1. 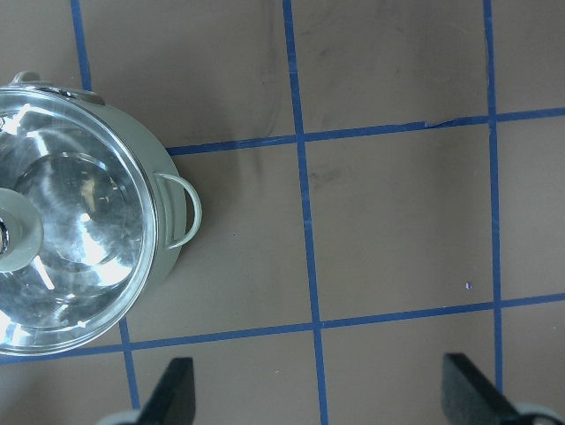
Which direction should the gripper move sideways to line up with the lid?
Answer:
left
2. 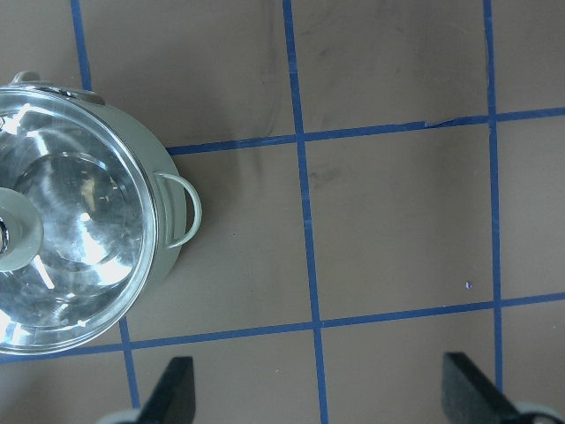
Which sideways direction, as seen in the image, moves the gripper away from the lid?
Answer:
right
